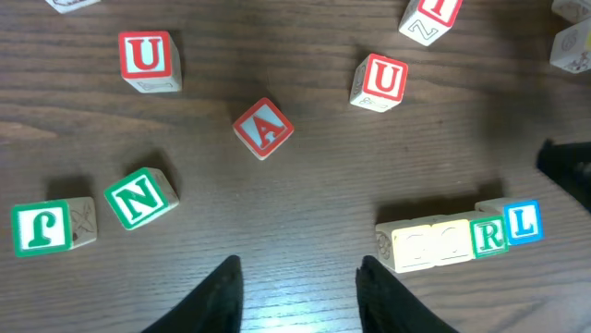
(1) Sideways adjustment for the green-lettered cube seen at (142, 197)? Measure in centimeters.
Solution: left by 9.4 centimeters
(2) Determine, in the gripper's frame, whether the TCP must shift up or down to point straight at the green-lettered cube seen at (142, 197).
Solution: down
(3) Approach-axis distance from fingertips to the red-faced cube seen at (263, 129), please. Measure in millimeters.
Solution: roughly 116 millimeters
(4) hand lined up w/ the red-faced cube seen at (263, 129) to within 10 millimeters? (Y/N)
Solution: N
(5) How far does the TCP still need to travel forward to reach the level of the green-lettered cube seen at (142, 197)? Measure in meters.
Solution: roughly 0.085 meters
